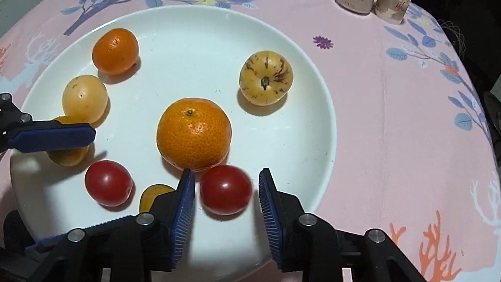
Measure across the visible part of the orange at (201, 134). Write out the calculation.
Real size ~ 4.5 cm
Edges: (156, 134), (231, 134)
Apparent size = 231 - 156 = 75 px
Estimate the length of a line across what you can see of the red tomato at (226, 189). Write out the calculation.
Real size ~ 2.8 cm
Edges: (226, 165), (226, 215)
Apparent size = 215 - 165 = 50 px
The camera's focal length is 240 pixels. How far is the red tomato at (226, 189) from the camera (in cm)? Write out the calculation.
Depth = focal length * real size / apparent size = 240 * 2.8 / 50 = 13.4 cm
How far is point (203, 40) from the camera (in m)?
0.23
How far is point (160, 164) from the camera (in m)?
0.16
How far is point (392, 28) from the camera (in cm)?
29.3
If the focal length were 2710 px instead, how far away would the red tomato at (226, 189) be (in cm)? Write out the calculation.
Depth = focal length * real size / apparent size = 2710 * 2.8 / 50 = 151.8 cm
